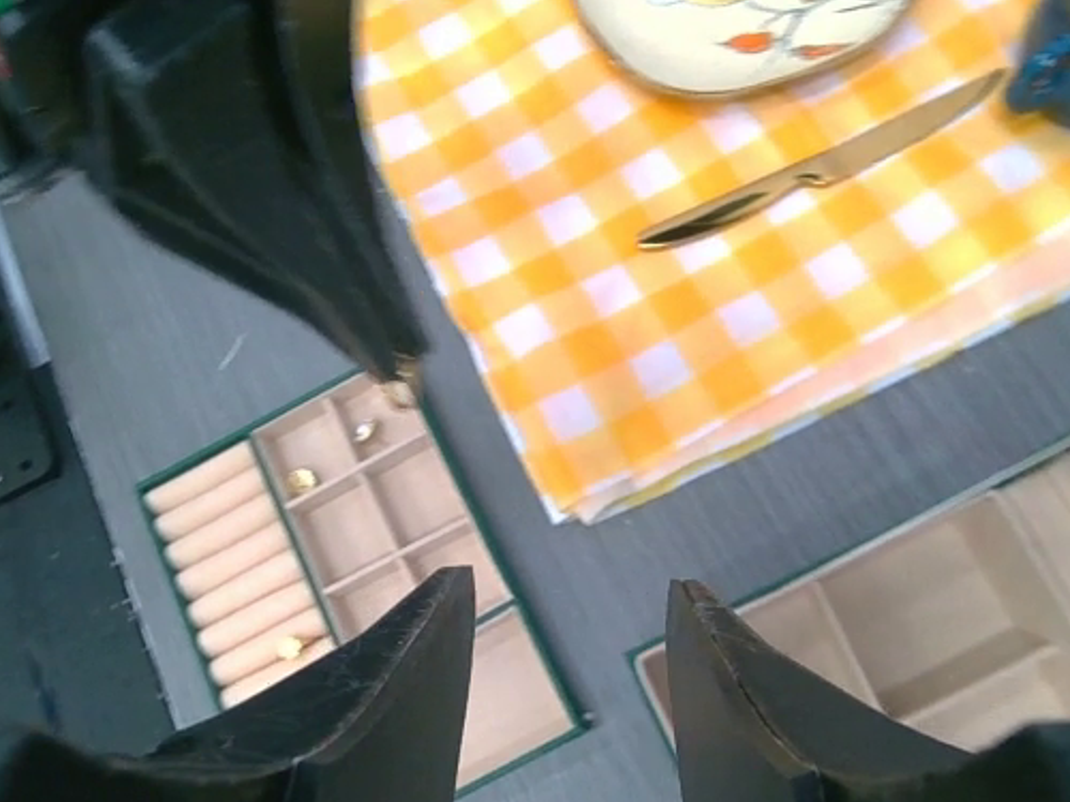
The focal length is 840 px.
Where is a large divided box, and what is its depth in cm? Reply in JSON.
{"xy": [300, 527], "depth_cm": 42.1}
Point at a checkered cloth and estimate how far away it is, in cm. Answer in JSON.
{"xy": [527, 159], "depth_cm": 46.3}
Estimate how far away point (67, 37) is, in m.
0.125
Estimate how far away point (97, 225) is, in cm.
49.6
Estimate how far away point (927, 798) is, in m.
0.044
